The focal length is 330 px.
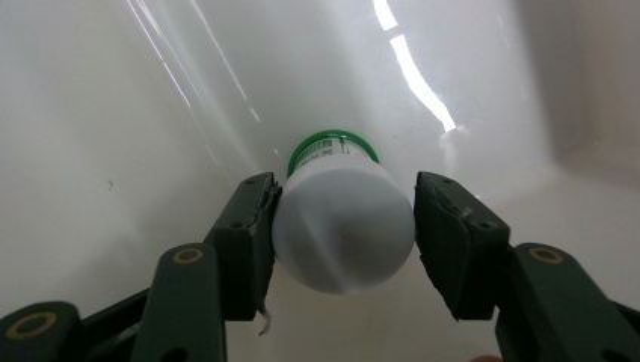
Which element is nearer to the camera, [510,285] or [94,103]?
[510,285]

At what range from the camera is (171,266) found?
0.065 m

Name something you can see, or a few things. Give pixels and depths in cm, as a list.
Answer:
- box [113, 91]: 13.1 cm
- white bottle [343, 249]: 8.8 cm

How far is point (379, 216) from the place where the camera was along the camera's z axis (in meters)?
0.086

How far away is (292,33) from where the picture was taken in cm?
12.4

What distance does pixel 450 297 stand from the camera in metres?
0.077

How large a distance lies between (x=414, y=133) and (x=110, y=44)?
0.409 ft

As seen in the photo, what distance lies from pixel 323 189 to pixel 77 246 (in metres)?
0.142

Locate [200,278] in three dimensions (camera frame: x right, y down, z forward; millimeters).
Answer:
(-23, 19, 62)

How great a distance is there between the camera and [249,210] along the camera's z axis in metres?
0.080

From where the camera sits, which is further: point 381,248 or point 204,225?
point 204,225

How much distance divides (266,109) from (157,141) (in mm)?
49

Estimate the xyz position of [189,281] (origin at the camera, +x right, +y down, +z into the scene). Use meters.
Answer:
(-0.024, 0.019, 0.061)

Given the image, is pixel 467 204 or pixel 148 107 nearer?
pixel 467 204

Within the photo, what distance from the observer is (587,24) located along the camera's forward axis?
0.406 feet

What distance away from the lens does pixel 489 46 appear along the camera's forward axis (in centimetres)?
12.6

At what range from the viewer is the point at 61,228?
154mm

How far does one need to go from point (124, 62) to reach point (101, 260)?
9.6 cm
